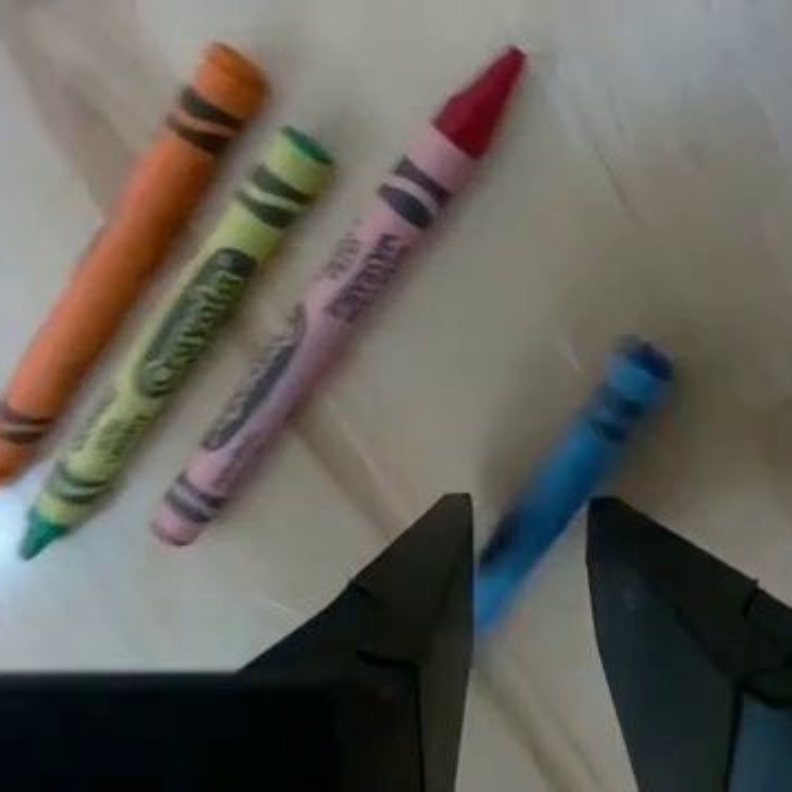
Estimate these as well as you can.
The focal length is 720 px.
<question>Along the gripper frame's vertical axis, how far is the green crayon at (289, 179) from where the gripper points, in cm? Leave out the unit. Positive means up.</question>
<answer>5.1</answer>
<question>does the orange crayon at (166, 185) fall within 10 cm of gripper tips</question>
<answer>yes</answer>
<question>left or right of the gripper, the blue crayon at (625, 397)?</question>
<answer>right</answer>
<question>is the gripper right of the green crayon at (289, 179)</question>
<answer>yes</answer>
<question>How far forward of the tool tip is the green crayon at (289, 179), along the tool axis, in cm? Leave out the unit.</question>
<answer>0.7</answer>
